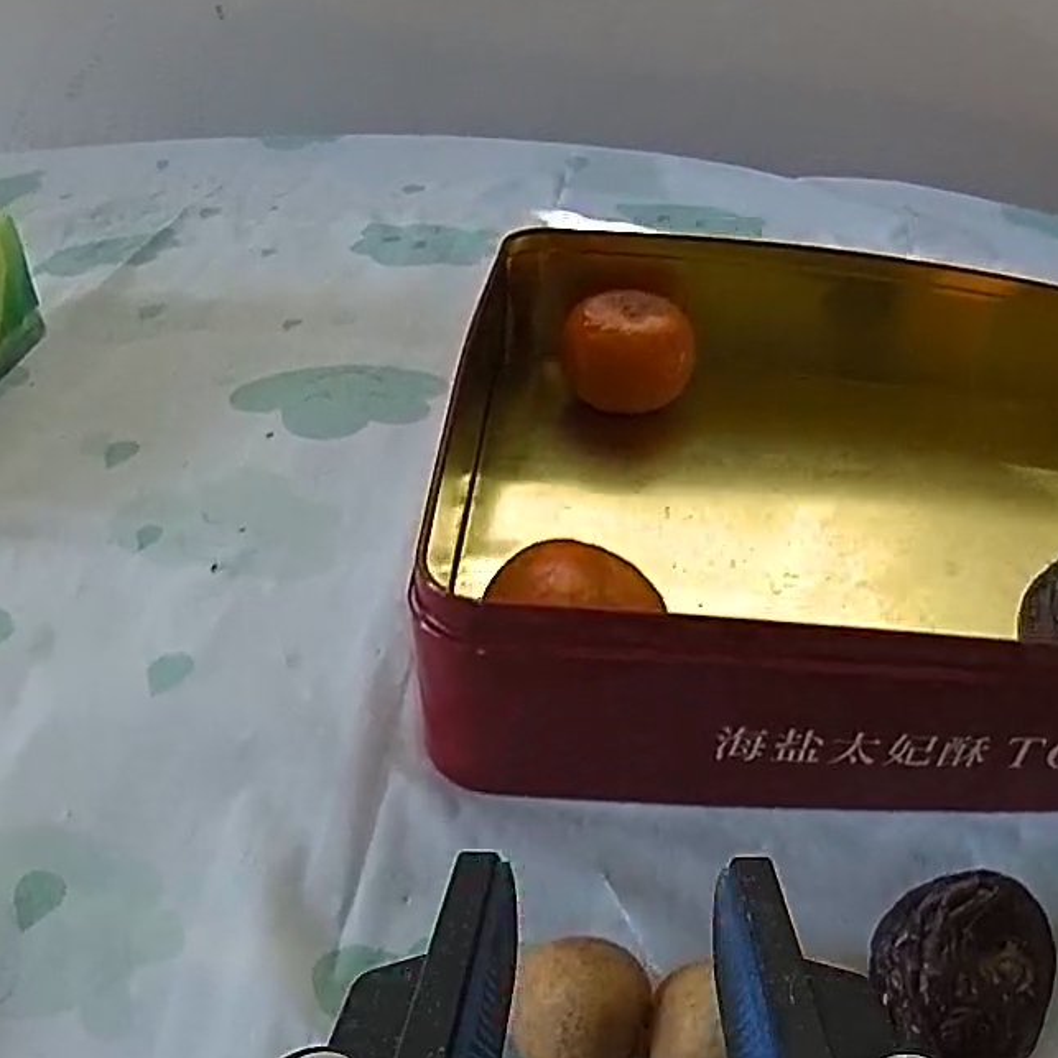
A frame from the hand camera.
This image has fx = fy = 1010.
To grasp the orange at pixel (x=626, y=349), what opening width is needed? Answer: 0.041 m
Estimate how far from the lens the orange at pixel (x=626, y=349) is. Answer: 0.295 m
